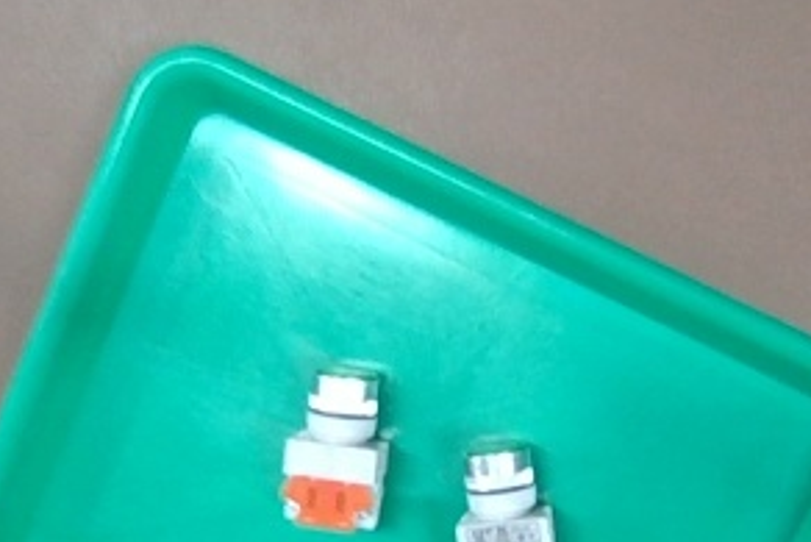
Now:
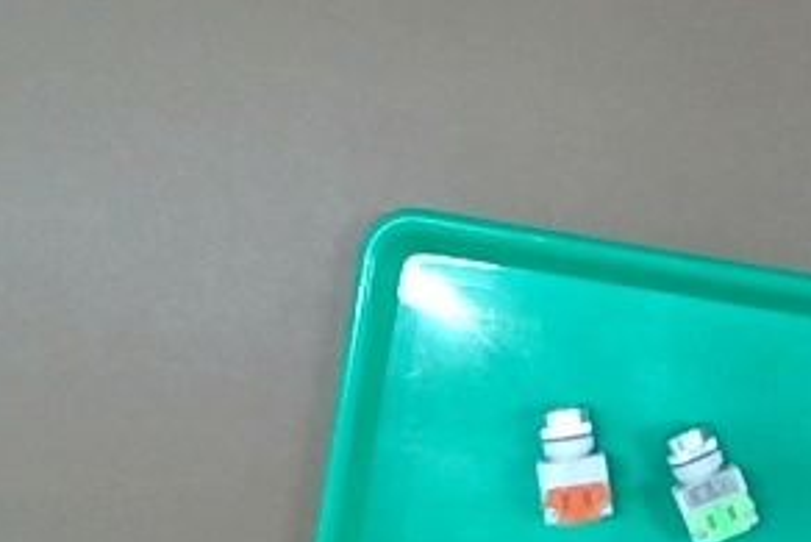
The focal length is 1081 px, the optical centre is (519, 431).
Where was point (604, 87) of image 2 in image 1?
out of view
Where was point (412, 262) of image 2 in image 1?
[207, 123]
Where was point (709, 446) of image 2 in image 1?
[522, 479]
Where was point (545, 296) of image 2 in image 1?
[372, 219]
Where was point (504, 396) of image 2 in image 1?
[282, 334]
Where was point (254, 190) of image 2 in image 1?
out of view
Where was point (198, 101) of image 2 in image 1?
out of view
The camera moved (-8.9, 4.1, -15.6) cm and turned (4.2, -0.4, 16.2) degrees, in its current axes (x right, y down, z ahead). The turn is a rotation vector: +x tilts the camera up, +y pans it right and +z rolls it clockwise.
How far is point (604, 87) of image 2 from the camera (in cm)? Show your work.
Match in image 1: out of view, so can't triangulate
Estimated depth ≈ 59.3 cm
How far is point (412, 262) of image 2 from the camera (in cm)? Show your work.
Match in image 1: (207, 123)
Lens distortion: small
With the camera's turn undone = (207, 123) rotated by (-4.2, 0.4, -16.2) degrees = (158, 302)
Shift in x = 158 − 412 = -254 px
Pixels from centre = 158 − 519 = -361 px
Depth = (focal length × move right − pixels from centre × move ahead) / shift = (1081 × (-8.9) − (-361) × (-15.6)) / (-254) = (-9620.9 − 5631.6) / (-254) = -15252.5 / (-254) = 60.0 cm
